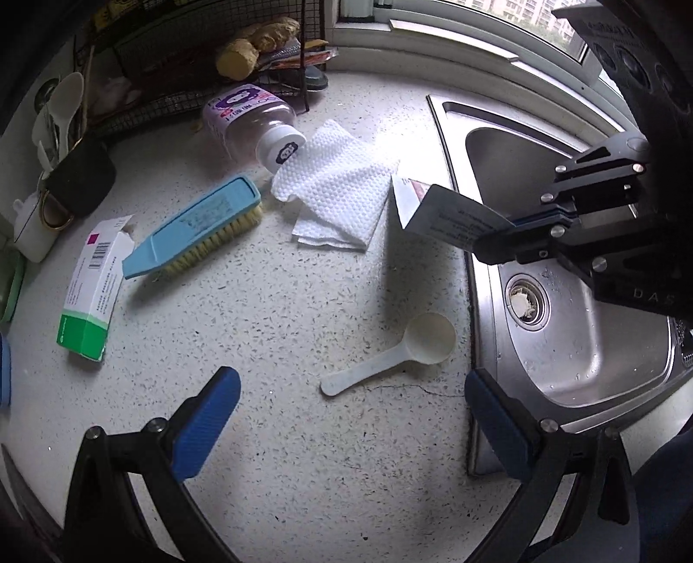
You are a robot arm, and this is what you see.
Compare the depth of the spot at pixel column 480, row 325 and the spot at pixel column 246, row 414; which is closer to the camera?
spot at pixel column 246, row 414
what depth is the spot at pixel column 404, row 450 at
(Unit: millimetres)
131
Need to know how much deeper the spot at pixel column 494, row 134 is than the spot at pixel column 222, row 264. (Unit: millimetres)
108
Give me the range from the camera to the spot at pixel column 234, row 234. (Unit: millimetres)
176
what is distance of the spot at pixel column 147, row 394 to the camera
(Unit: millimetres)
133
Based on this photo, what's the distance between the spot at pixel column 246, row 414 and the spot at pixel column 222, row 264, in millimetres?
101
